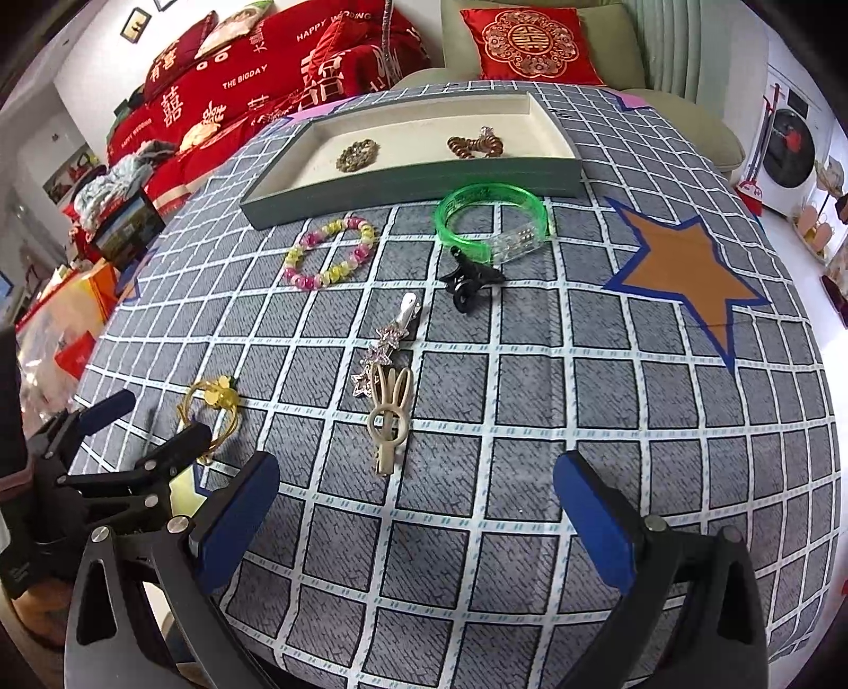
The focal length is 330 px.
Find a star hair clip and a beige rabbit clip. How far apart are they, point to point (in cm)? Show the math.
Star hair clip: at (390, 336), depth ≈ 16.6 cm
Beige rabbit clip: at (390, 391), depth ≈ 15.6 cm
Difference across the image ≈ 2.7 cm
Depth difference = 16.6 - 15.6 = 1.0 cm
Straight-line distance = √(difference across the image² + depth difference²) = √(2.7² + 1.0²) = 2.9 cm
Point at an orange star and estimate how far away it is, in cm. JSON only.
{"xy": [678, 264], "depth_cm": 16.2}
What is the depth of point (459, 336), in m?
0.17
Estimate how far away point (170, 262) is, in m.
0.29
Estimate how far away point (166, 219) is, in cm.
118.2
